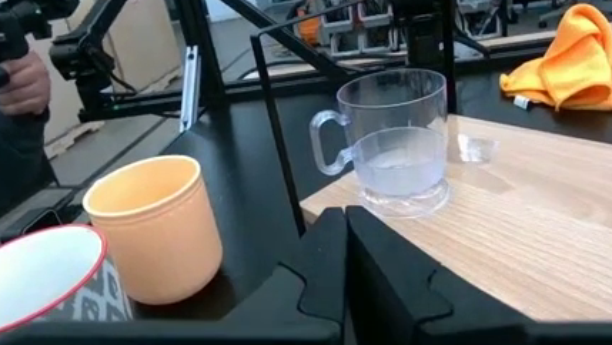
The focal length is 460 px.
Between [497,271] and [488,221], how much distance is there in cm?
5.1

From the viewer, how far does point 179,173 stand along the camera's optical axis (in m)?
0.361

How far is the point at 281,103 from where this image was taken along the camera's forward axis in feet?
2.370

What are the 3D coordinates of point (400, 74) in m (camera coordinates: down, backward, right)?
(-0.071, -0.330, 0.068)

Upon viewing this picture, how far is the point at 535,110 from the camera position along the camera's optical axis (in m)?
0.529

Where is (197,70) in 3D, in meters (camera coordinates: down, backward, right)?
(-0.165, -0.730, -0.175)

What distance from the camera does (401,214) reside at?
32.0 cm

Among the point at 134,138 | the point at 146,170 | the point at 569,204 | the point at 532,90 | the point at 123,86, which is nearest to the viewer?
the point at 569,204

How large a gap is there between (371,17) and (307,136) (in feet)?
5.672

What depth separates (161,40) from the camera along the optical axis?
3566mm

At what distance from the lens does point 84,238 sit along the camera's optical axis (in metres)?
0.249

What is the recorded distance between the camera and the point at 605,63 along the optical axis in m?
0.522

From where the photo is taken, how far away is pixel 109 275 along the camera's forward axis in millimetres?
232

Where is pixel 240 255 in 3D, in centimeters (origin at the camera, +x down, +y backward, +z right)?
(6.9, -38.9, -5.5)

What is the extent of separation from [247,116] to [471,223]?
0.460m

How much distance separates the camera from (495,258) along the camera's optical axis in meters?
0.261

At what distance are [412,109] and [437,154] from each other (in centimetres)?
4.5

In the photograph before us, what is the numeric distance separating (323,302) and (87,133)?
3758 mm

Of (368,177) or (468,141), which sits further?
(468,141)

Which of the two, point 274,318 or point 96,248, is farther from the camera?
point 96,248

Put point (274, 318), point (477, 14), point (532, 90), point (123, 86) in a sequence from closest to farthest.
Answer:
point (274, 318), point (532, 90), point (123, 86), point (477, 14)

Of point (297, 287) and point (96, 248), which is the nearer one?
point (297, 287)

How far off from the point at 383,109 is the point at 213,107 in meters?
0.535
